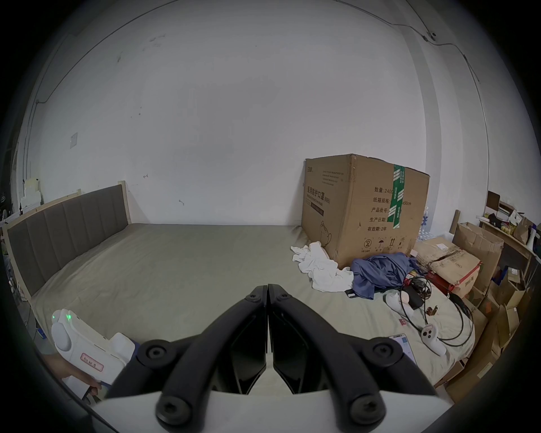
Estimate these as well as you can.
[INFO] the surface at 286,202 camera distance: 117 centimetres
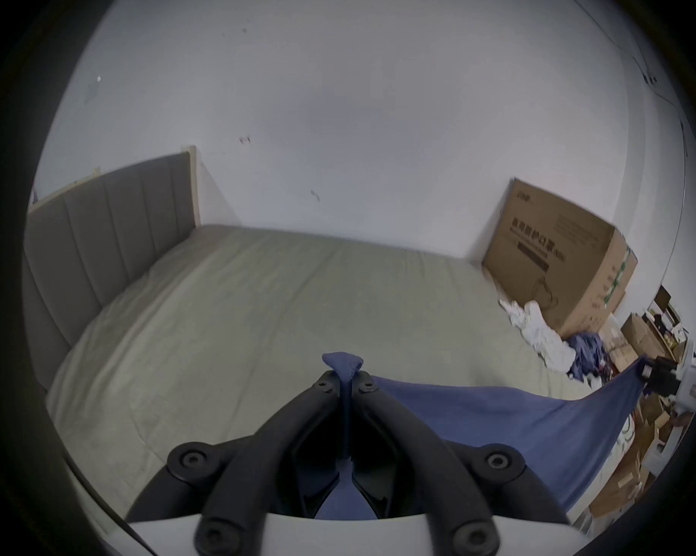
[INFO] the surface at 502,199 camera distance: 86 centimetres
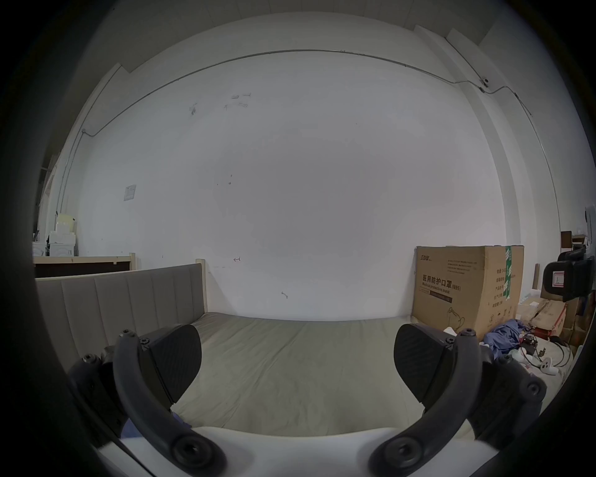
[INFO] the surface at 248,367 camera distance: 55 centimetres
